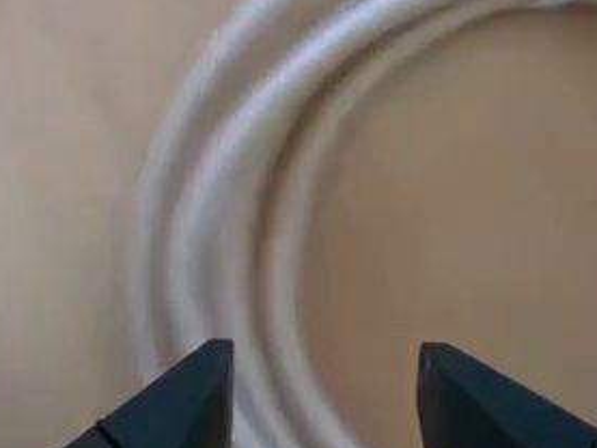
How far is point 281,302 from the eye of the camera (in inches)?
5.76

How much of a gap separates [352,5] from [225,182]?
42mm

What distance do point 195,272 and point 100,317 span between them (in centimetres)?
2.6

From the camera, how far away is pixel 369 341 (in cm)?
14.7

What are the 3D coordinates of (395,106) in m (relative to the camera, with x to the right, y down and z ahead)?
(0.020, -0.024, 0.147)

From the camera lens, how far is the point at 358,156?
0.147 m

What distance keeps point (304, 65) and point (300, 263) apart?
4.1cm

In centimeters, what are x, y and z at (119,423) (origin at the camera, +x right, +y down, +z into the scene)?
(-1.9, 2.2, 7.4)

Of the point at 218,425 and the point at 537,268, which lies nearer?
the point at 218,425

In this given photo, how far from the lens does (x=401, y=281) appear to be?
0.147 meters

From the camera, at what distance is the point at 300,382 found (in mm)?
145

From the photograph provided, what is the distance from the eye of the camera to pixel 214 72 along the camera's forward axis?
14.4cm

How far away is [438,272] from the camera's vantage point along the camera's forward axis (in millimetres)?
146

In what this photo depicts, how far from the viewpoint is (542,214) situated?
0.477 ft

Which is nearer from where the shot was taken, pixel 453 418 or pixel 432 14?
pixel 453 418

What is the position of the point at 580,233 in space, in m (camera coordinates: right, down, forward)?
(0.057, 0.002, 0.145)

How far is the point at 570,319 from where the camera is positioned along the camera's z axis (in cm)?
14.5

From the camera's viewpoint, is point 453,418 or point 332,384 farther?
point 332,384

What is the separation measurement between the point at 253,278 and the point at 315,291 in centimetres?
1.3

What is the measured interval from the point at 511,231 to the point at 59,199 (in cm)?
9.7

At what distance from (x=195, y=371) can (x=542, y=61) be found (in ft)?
0.324
